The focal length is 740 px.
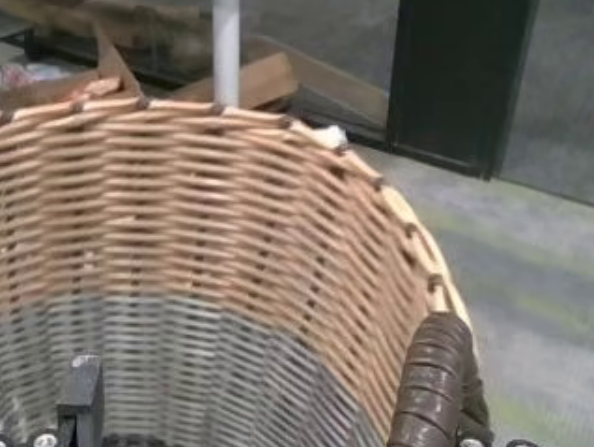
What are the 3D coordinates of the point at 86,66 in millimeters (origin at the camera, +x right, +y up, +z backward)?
(-696, 520, -2362)

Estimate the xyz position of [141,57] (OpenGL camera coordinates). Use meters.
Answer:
(-0.516, 0.550, -2.376)

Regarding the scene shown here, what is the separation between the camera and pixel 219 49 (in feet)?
5.363

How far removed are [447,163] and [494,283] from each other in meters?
0.434

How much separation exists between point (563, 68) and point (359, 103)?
0.534 meters

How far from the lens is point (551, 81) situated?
1.854 metres

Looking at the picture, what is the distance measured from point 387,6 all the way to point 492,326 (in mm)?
876

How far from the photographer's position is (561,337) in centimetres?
150.5

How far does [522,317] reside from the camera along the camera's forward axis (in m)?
1.547

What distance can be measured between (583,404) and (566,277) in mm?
340

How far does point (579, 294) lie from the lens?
160.3 centimetres

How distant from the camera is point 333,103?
7.011 ft

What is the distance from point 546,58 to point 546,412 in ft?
2.897

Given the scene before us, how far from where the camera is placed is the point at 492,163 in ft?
6.249

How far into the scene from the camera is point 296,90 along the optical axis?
77.83 inches

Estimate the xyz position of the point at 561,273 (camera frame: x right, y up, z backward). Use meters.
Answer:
(0.557, -0.105, -1.654)

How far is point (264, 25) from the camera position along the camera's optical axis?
6.941 ft
